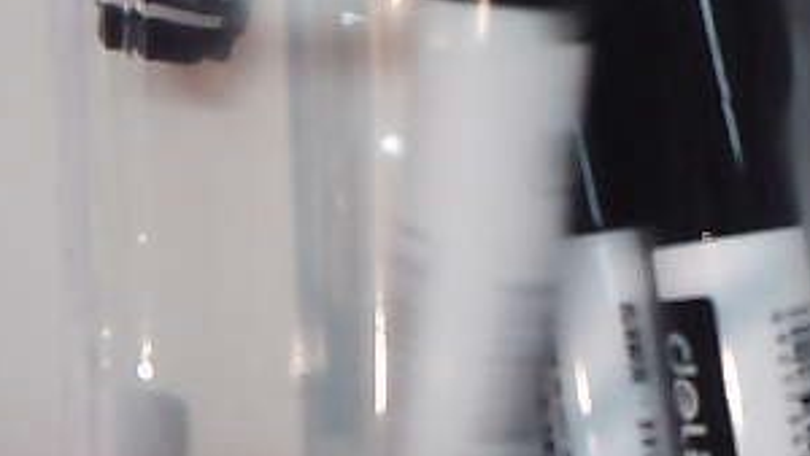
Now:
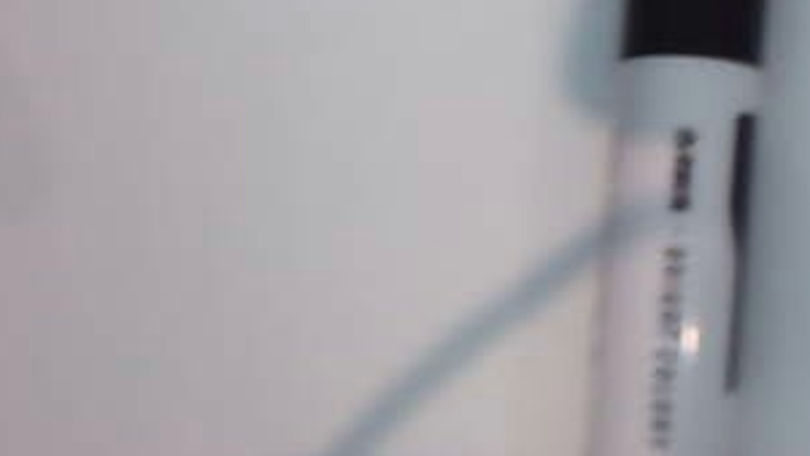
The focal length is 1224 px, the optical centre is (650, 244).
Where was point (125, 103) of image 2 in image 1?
out of view
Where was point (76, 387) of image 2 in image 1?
out of view
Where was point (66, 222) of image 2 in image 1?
out of view
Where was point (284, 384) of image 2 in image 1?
out of view
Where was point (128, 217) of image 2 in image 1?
out of view
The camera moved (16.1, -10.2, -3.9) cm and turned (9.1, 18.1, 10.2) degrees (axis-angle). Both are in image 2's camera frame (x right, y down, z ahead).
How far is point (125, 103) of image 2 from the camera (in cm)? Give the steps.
In image 1: out of view, so can't triangulate
Estimated depth ≈ 15.2 cm
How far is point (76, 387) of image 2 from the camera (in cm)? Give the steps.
In image 1: out of view, so can't triangulate
Estimated depth ≈ 15.1 cm
